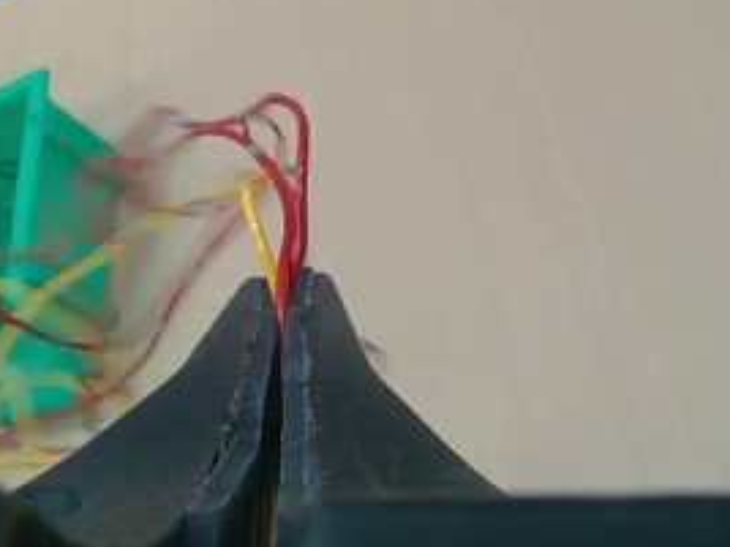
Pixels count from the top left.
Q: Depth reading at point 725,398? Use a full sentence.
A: The distance from the camera to point 725,398 comes out to 16.4 inches.
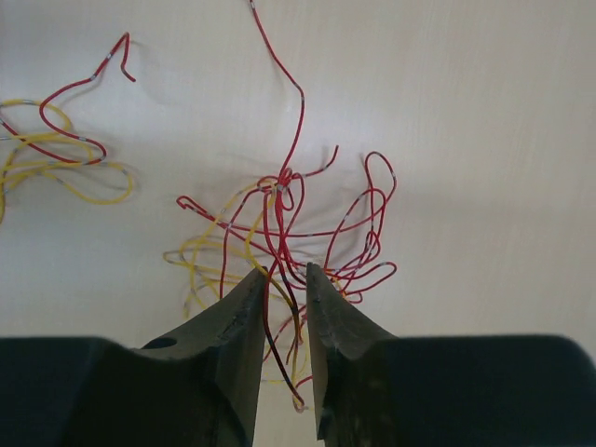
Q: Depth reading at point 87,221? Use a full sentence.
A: The distance from the camera to point 87,221 comes out to 7.6 inches.
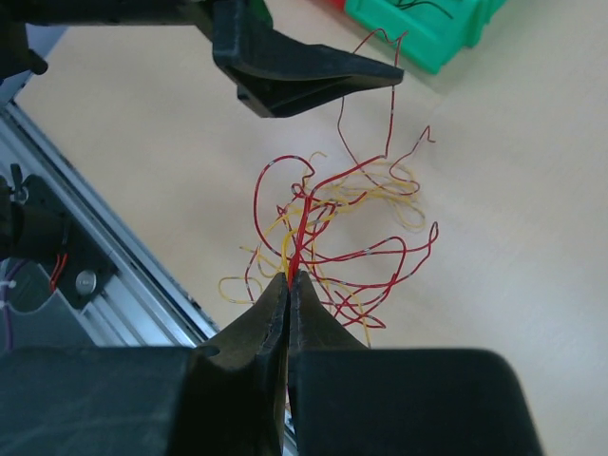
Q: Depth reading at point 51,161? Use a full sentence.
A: The distance from the camera to point 51,161 comes out to 19.5 inches.
